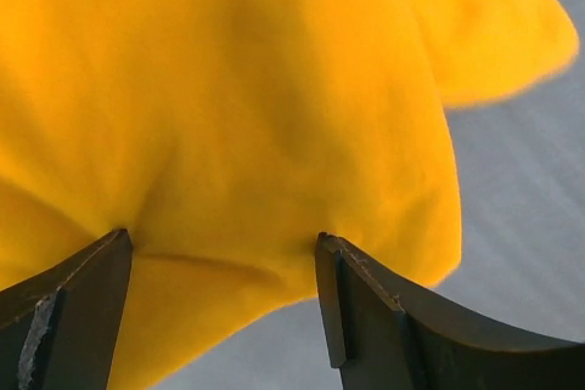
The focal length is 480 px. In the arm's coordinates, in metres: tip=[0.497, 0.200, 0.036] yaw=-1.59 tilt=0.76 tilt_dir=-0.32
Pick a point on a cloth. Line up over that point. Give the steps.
Cloth: at (219, 80)
Where the gripper would land: (215, 241)
Error right in the image: about 0.002 m
Error up in the image: about 0.052 m
Image right, in the arm's axes = (cos(yaw), sin(yaw)) = (cos(-1.59), sin(-1.59)) = (-0.019, -1.000)
Image up, in the arm's axes = (-sin(yaw), cos(yaw)) = (1.000, -0.019)
Move = error right * image right + error up * image up = 0.002 * (-0.019, -1.000) + 0.052 * (1.000, -0.019) = (0.052, -0.003) m
Goal = tip + move = (0.497, 0.200) + (0.052, -0.003) = (0.549, 0.197) m
Length of the move = sqrt(0.052^2 + (-0.003)^2) = 0.052 m
Already lined up (within 0.02 m)? 0.052 >= 0.02, so no
